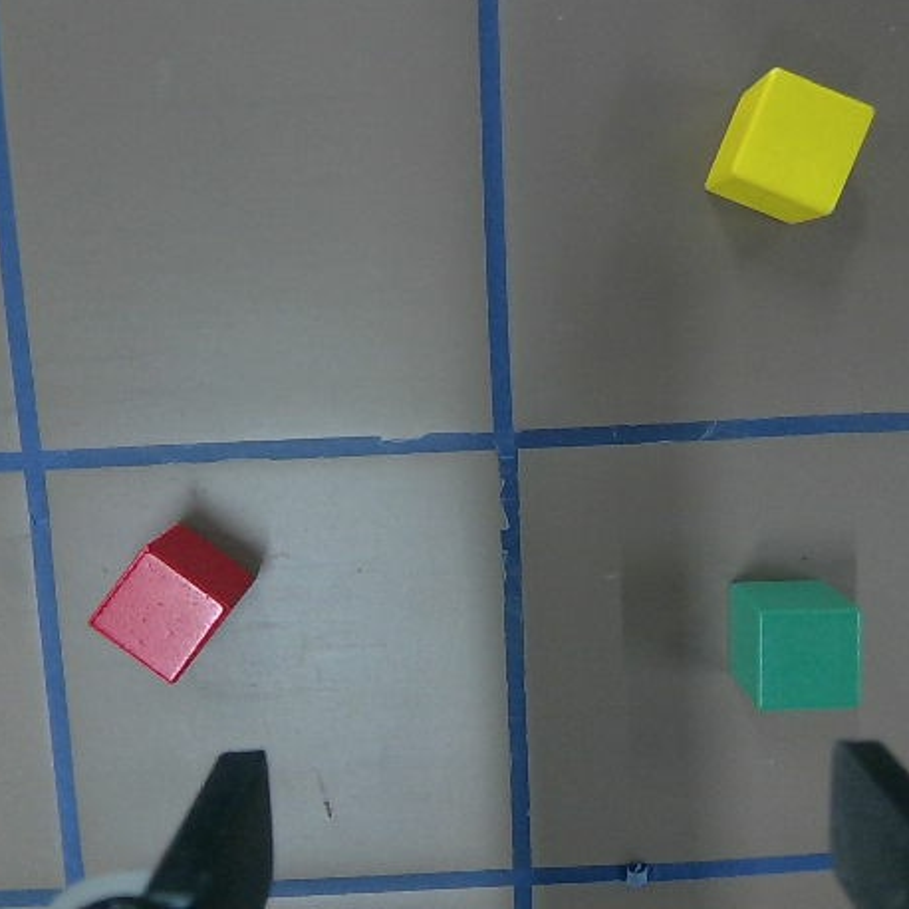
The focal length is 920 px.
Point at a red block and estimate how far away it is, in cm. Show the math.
Pixel: (181, 586)
Endpoints: (131, 654), (213, 544)
Span in the image = sqrt((213 - 131)**2 + (654 - 544)**2) = 137 px
Real span ~ 6.5 cm
Distance = focal length * real span / span in the image = 920 * 6.5 / 137 = 43.6 cm
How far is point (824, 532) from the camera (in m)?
0.477
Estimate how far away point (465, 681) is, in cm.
48.6
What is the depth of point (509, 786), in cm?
49.4
